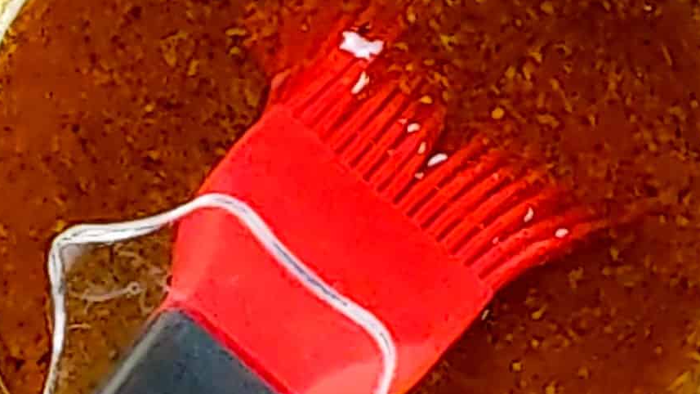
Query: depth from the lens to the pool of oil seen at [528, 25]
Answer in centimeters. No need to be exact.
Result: It's roughly 49 cm from the lens.
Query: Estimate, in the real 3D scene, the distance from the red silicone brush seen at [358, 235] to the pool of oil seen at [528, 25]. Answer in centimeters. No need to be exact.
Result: About 5 cm apart.
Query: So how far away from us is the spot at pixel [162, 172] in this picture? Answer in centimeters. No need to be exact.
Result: 48 cm, roughly.
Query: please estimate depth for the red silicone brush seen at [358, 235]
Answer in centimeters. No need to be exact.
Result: It's about 46 cm away.
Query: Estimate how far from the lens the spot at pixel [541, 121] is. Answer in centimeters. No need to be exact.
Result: The camera is 49 cm from the spot at pixel [541, 121].
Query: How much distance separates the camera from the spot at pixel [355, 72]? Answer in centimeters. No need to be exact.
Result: Approximately 48 cm.
